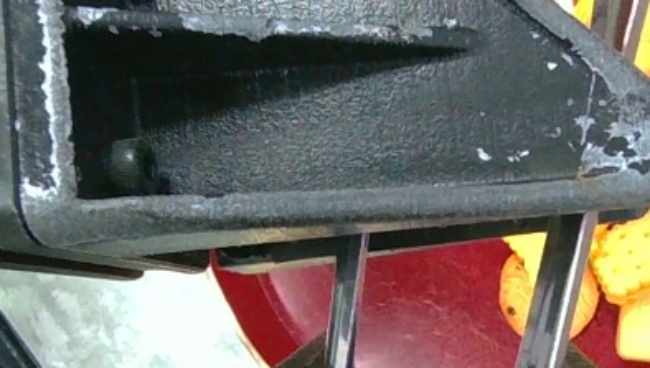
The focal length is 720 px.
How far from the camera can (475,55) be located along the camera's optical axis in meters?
0.10

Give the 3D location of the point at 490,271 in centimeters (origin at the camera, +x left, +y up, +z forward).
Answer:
(-7.1, -3.7, 30.0)

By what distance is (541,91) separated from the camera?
0.09 metres

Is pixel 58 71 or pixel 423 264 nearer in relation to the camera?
pixel 58 71

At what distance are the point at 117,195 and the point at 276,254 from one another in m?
0.04

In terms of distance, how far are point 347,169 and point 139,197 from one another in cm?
2.5

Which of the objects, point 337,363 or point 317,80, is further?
point 337,363

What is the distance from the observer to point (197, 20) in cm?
8.9

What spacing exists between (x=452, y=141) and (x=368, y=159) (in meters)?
0.01

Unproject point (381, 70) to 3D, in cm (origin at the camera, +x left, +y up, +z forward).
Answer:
(-0.8, 1.5, 9.5)

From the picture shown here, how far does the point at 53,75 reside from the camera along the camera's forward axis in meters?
0.08

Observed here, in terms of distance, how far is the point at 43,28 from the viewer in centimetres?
8.4

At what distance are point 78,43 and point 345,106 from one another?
3.1cm

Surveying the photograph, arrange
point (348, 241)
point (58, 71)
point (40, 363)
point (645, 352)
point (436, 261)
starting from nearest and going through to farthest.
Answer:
point (58, 71), point (348, 241), point (645, 352), point (436, 261), point (40, 363)

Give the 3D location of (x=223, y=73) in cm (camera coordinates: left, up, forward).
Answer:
(1.2, 1.4, 9.6)

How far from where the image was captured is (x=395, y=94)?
0.09 m

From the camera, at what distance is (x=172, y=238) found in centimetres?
8.5

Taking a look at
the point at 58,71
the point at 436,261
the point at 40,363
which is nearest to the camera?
the point at 58,71

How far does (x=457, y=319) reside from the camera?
30.1 centimetres

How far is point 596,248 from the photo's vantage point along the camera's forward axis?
0.879 feet

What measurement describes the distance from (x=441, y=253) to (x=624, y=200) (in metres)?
0.22

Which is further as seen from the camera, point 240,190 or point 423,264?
point 423,264

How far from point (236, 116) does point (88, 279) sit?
0.32m
